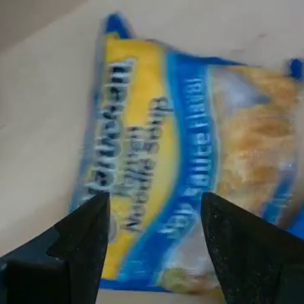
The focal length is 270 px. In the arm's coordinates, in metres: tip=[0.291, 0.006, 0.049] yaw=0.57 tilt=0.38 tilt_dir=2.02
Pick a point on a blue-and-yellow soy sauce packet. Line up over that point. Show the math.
Blue-and-yellow soy sauce packet: at (195, 160)
Going straight down, the gripper lands at: (145, 193)
Error right in the image ≈ 0.024 m
Error up in the image ≈ 0.018 m
Image right, in the arm's axes = (cos(yaw), sin(yaw)) = (cos(0.57), sin(0.57)) = (0.842, 0.540)
Image up, in the arm's axes = (-sin(yaw), cos(yaw)) = (-0.540, 0.842)
Move = error right × image right + error up × image up = 0.024 × (0.842, 0.540) + 0.018 × (-0.540, 0.842) = (0.010, 0.028) m
Goal = tip + move = (0.291, 0.006) + (0.010, 0.028) = (0.301, 0.034) m
Distance to move = √(0.010² + 0.028²) = 0.030 m
Lined up already (within 0.02 m)? 0.030 ≥ 0.02, so no
